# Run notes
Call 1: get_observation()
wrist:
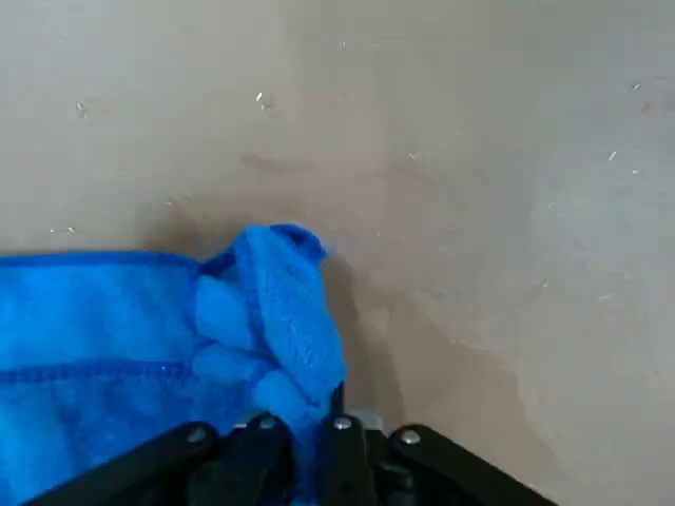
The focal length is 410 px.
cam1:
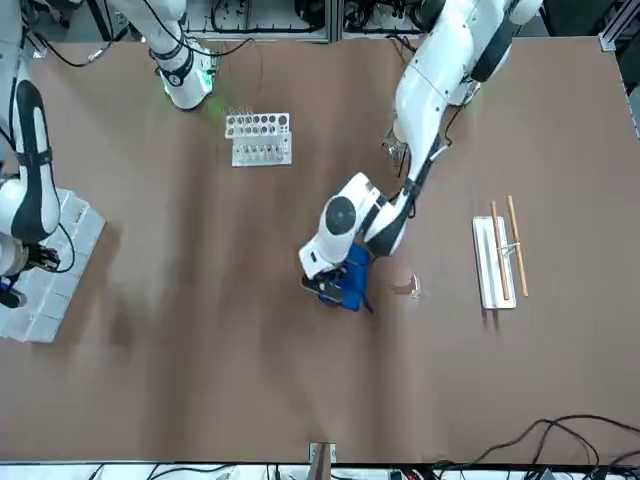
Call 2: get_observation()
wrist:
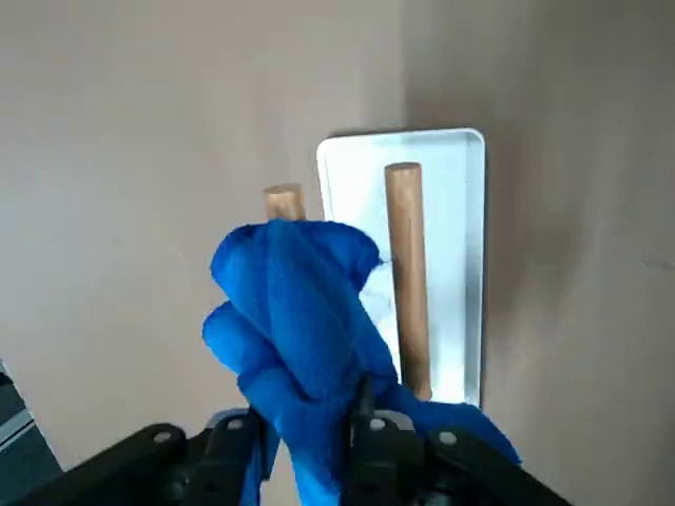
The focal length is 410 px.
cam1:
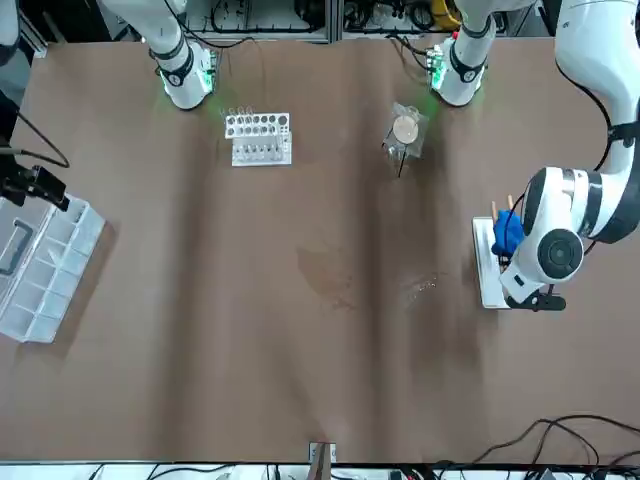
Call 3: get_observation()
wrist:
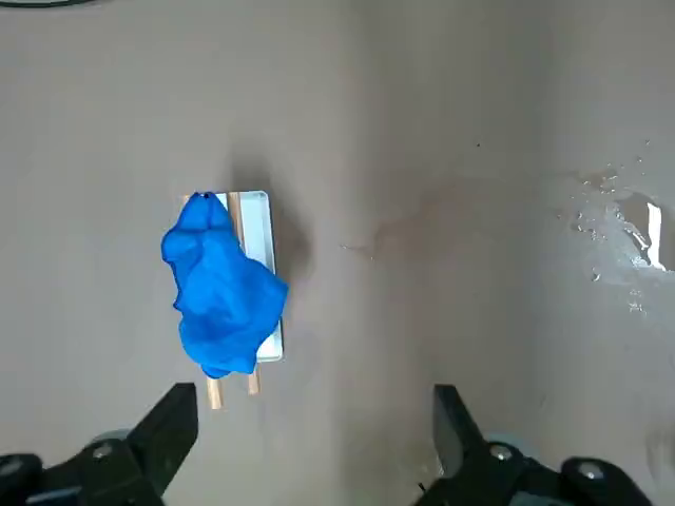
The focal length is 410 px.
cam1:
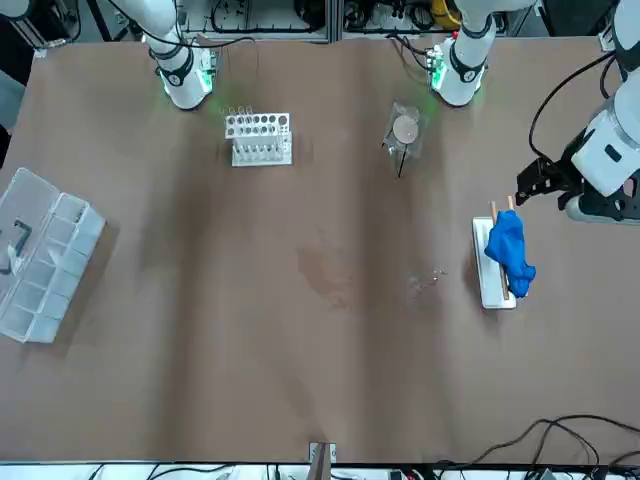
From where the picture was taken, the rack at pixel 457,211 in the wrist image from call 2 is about 26 cm away.
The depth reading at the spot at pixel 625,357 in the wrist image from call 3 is 62 cm.
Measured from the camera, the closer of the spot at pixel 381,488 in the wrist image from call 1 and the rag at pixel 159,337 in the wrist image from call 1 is the spot at pixel 381,488 in the wrist image from call 1.
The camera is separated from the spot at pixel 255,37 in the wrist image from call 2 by 26 cm.
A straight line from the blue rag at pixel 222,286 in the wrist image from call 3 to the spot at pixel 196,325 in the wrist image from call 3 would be 6 cm long.
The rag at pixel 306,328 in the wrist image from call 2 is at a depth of 12 cm.
